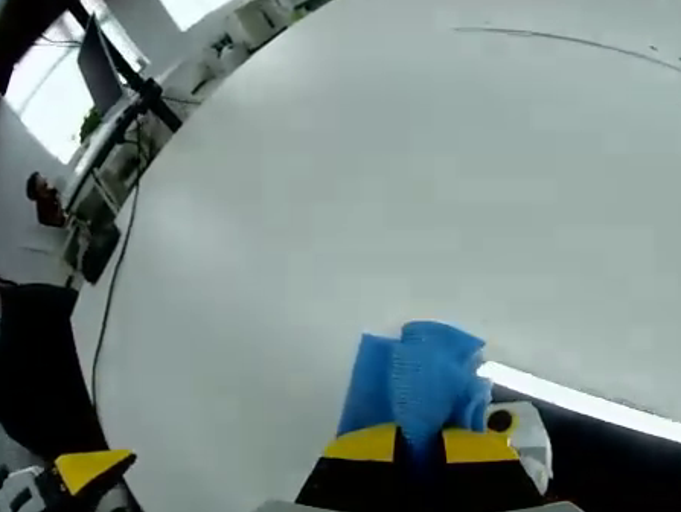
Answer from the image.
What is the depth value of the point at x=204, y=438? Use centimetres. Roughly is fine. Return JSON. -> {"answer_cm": 18}
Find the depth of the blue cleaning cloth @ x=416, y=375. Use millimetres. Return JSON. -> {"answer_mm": 105}
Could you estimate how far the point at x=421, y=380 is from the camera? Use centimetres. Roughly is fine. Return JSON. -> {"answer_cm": 10}
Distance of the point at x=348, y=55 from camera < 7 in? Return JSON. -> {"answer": false}
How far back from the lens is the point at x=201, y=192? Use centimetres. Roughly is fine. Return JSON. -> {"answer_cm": 33}
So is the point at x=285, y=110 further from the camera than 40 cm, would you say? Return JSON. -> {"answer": false}
